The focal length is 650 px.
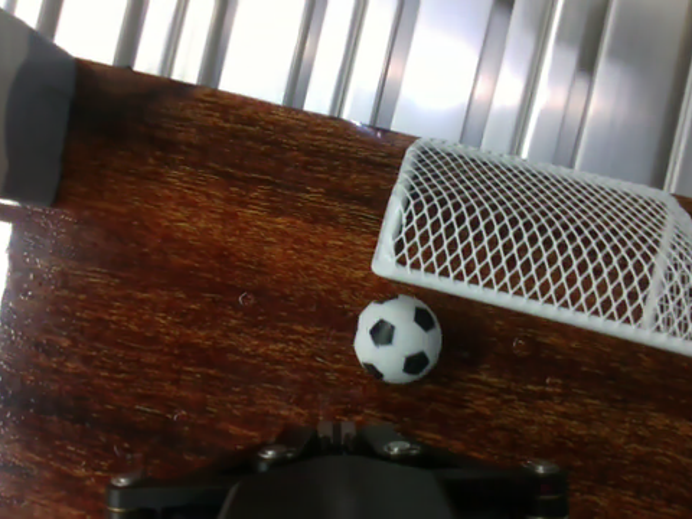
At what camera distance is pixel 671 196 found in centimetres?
27.2

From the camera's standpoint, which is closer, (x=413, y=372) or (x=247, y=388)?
(x=413, y=372)

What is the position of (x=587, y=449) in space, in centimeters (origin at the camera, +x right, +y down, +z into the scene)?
(10.1, 7.9, 27.3)

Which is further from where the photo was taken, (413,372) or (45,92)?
(45,92)

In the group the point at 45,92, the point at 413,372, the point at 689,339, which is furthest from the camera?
the point at 45,92

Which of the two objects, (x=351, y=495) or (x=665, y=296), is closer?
(x=351, y=495)

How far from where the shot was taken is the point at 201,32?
0.971 ft

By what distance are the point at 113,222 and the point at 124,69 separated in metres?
0.070

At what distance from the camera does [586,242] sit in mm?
273

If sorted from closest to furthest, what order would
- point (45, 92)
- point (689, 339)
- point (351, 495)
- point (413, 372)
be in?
point (351, 495) < point (689, 339) < point (413, 372) < point (45, 92)

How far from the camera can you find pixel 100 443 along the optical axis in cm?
29.2

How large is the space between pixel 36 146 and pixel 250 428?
150 millimetres

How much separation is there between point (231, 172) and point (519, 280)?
0.442 feet

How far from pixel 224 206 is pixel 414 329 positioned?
104 millimetres

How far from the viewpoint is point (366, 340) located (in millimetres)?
253

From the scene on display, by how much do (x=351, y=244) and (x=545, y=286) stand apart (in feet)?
0.277

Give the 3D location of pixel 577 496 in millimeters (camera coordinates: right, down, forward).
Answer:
(96, 99, 273)

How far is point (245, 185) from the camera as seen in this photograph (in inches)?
11.41

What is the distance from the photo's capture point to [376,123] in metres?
0.288

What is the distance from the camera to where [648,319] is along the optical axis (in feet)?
0.884

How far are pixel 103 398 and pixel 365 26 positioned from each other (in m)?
0.203

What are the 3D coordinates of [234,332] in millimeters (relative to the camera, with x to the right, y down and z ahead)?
(-49, 32, 288)

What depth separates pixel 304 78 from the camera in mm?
291
